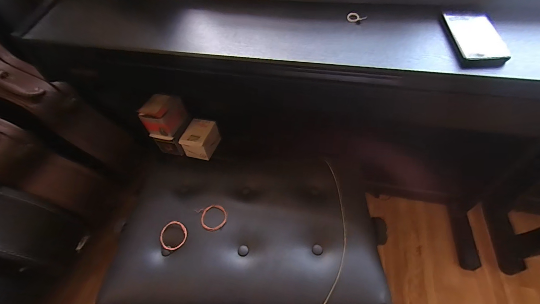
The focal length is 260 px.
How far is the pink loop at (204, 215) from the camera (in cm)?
54.7
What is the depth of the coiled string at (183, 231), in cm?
53.1
